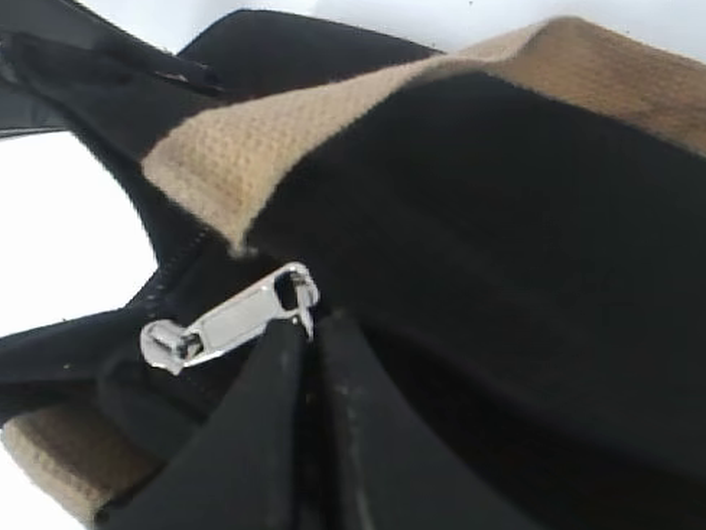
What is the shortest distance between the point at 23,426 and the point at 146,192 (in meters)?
0.043

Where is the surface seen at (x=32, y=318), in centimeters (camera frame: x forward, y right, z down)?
(37.0, -16.9, 2.8)

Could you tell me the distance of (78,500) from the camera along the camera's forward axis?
0.108 meters

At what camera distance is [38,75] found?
12.0 centimetres

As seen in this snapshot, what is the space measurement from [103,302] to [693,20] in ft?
0.943

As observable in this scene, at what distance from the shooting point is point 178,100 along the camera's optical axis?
0.128m

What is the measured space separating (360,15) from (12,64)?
0.197m

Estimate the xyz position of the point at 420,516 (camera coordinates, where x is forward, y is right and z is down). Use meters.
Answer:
(0.069, 0.006, 0.024)

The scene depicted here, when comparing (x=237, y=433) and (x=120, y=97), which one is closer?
(x=237, y=433)

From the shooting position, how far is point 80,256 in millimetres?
356

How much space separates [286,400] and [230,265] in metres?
0.034

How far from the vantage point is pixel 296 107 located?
0.386ft

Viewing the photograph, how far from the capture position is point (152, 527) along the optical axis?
66 millimetres

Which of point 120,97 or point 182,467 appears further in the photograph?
point 120,97

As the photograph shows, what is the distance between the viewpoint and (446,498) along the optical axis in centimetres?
7.2

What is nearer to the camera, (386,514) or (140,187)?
(386,514)

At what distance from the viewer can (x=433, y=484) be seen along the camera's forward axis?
0.244 ft
